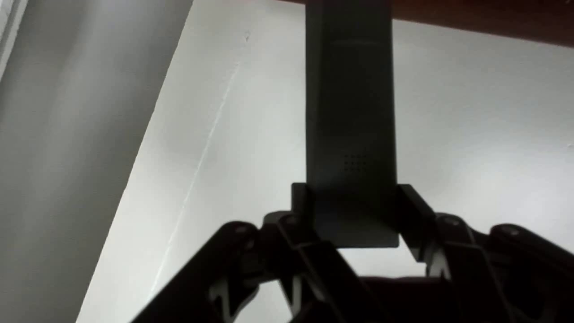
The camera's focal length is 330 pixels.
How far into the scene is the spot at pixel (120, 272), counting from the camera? The camera is 53 cm from the spot at pixel (120, 272).
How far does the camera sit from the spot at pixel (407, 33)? Looks like 34 cm.
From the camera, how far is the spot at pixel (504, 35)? Roughly 20 cm from the viewpoint.
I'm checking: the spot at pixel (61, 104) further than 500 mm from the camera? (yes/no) Yes.
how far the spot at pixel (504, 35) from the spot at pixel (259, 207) About 31 cm apart.
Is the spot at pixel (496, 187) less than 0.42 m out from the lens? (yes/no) Yes.
